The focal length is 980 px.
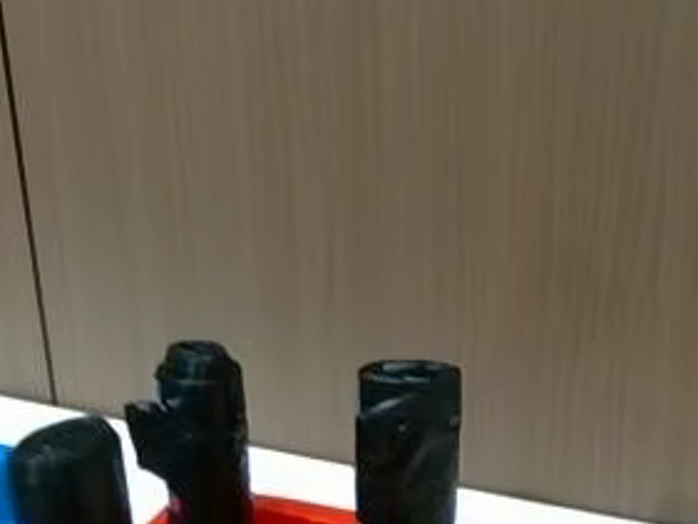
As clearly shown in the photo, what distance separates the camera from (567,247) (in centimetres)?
57.2

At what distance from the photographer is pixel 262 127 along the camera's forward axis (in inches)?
24.94

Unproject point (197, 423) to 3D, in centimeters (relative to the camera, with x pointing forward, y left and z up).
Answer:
(45.0, 6.7, -7.3)

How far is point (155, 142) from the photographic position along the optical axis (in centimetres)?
67.0

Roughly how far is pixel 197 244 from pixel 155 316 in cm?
7.0

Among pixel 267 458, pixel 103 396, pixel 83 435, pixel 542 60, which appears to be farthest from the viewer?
pixel 103 396

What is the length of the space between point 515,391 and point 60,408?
36.4 centimetres

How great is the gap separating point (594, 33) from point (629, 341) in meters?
0.18

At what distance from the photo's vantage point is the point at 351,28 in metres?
0.59

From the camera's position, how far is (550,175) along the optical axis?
1.850ft

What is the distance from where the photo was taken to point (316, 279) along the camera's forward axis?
2.133 feet

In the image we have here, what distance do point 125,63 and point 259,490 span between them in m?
0.29

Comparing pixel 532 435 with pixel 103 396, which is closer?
pixel 532 435

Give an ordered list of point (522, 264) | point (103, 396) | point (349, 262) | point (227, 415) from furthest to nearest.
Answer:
point (103, 396), point (349, 262), point (522, 264), point (227, 415)

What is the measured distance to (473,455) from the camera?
2.105 feet

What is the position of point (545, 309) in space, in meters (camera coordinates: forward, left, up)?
(0.590, -0.120, -0.029)

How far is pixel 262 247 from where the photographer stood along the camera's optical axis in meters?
0.66

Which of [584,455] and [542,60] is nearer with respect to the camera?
[542,60]

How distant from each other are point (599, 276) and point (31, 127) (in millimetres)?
405

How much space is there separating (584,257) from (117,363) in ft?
1.19

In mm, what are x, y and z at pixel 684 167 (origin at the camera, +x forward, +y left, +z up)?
(530, -187, 53)

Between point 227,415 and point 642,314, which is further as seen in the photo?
point 642,314

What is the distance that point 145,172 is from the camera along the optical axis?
681 millimetres
